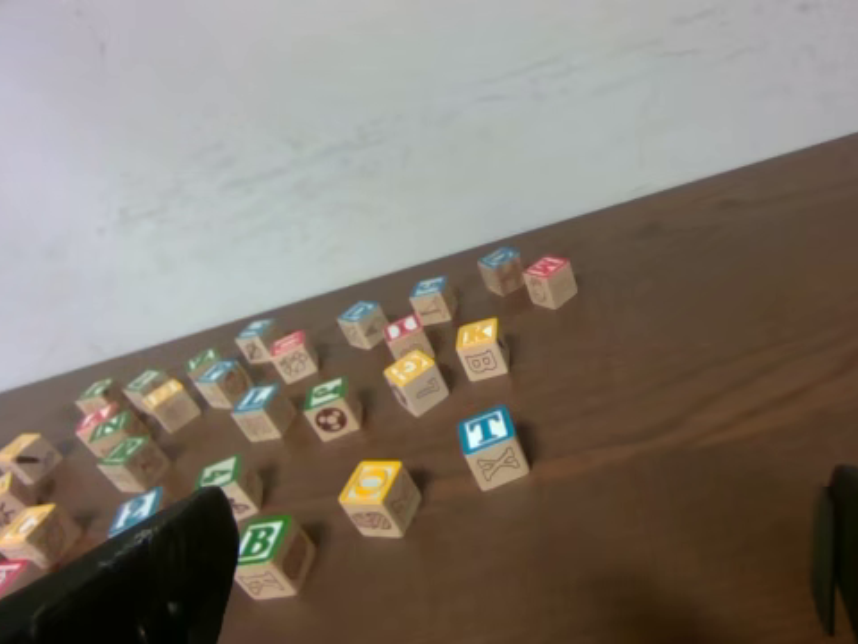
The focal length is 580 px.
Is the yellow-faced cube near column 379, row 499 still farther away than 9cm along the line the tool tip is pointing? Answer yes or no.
yes
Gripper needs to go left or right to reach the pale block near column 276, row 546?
left
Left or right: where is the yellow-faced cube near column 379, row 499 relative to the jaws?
left
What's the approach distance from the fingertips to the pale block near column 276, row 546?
0.153m
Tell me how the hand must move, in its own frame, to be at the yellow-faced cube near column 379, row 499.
left 0.073m, down 0.144m, forward 0.168m
